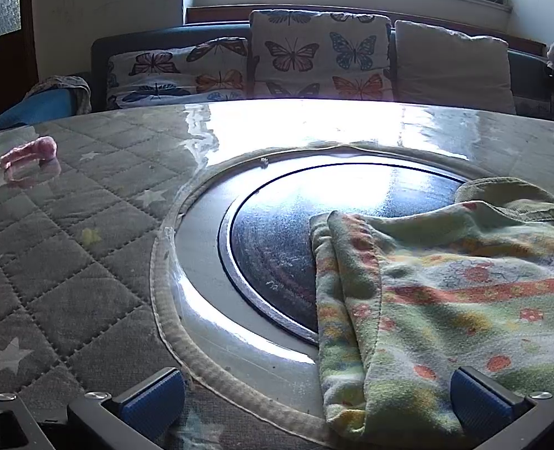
> Depth-wise, pixel column 313, row 3 or the quilted table at column 37, row 283: which comes first? Tell me briefly.
The quilted table at column 37, row 283, by the look of it.
> Depth-wise, pixel column 69, row 121 or pixel column 351, row 336: which comes first? Tell me briefly.
Pixel column 351, row 336, by the look of it.
> Depth-wise, pixel column 354, row 295 or pixel column 427, row 6: which comes first? Tell me briefly.
Pixel column 354, row 295, by the look of it.
